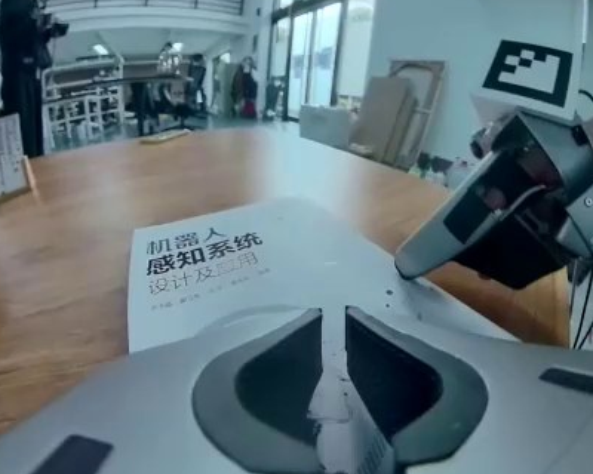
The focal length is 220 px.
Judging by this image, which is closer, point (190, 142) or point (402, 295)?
point (402, 295)

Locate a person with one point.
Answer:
(27, 40)

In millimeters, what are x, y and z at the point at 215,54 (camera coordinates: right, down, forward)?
(-2237, -4475, 4479)

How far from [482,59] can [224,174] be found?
100.60 inches

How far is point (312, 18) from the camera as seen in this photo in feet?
9.570

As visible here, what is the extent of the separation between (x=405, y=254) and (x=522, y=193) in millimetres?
86

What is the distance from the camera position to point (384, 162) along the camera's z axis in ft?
7.544

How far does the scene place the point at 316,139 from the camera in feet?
9.419

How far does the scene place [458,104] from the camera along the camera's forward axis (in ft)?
5.343

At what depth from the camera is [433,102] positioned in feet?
5.781

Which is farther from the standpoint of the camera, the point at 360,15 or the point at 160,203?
the point at 360,15

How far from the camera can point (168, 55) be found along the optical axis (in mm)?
1204

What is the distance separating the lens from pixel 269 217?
247mm

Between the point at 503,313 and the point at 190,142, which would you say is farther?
the point at 190,142

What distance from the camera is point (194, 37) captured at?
3.972 meters

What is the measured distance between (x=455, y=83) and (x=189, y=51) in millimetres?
5881

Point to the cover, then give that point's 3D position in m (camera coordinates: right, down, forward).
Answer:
[221,262], at (-0.060, 0.021, 0.181)

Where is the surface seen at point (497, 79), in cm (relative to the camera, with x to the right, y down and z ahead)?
(11.5, -8.9, 7.8)

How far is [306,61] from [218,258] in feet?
15.020

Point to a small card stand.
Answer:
[5,160]
